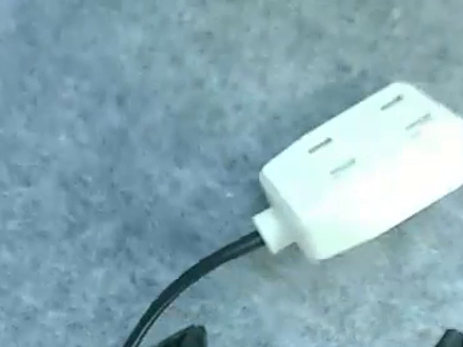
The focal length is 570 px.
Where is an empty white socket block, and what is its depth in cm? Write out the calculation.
Location: (365, 172)
Endpoints: (261, 233), (457, 116)
Size in the image = sqrt((457 - 261)**2 + (233 - 116)**2) = 228 px
Physical size ~ 5.9 cm
Depth = focal length * physical size / size in the image = 570 * 5.9 / 228 = 14.8 cm
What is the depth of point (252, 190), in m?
0.163
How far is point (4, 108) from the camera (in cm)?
16.1
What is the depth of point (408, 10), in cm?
16.8
